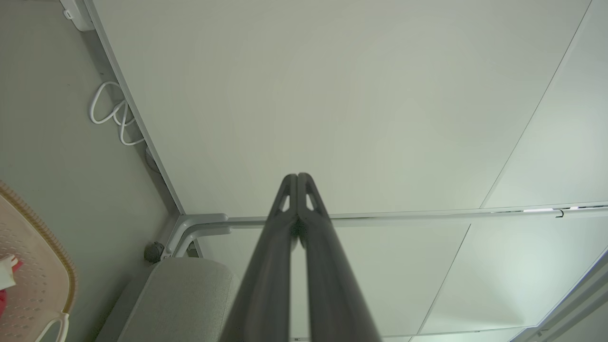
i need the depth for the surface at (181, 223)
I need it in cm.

89

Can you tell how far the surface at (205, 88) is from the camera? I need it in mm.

625

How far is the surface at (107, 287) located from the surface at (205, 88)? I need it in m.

0.61

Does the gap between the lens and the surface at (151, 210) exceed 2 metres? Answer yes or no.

No

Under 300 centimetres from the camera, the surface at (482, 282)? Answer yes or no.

Yes

